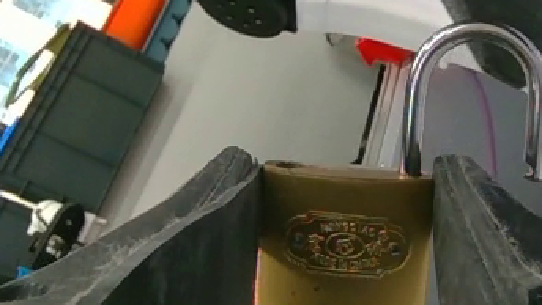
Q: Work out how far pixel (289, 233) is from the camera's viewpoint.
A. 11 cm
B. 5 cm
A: A
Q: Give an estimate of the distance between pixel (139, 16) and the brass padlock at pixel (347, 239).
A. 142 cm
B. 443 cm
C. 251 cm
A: C
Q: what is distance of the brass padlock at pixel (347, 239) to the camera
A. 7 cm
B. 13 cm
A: B
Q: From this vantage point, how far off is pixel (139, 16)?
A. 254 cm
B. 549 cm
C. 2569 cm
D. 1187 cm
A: A
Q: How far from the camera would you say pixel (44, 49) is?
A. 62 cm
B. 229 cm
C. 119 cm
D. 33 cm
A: B
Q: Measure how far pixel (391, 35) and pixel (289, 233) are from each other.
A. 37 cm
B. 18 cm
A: A
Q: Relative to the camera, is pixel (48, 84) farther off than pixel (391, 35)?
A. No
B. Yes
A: B
